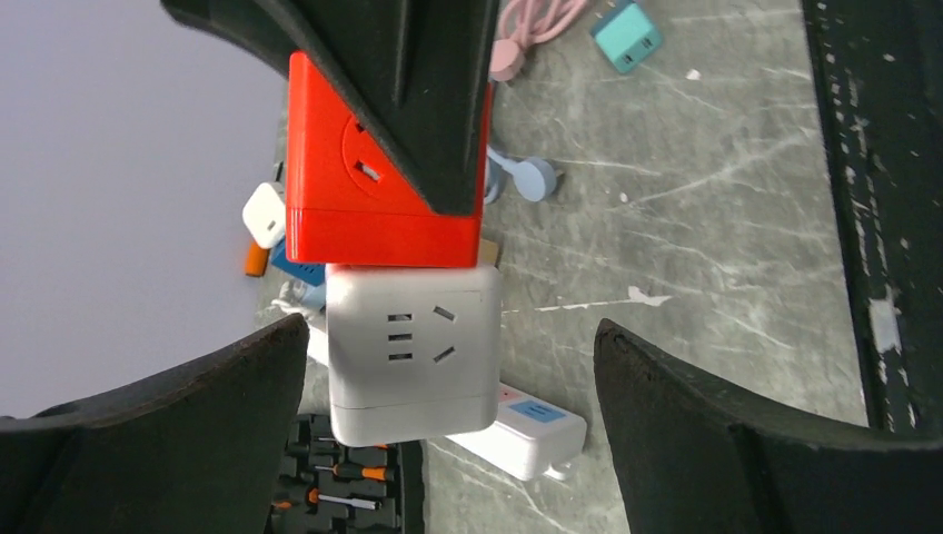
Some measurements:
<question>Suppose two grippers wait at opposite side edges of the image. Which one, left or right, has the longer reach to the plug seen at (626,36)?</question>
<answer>Left</answer>
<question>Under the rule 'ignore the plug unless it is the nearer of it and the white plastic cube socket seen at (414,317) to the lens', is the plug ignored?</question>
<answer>Yes</answer>
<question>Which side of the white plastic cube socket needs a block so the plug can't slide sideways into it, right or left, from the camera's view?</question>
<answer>Right</answer>
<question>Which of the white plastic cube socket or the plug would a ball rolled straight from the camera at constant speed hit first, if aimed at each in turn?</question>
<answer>The white plastic cube socket</answer>
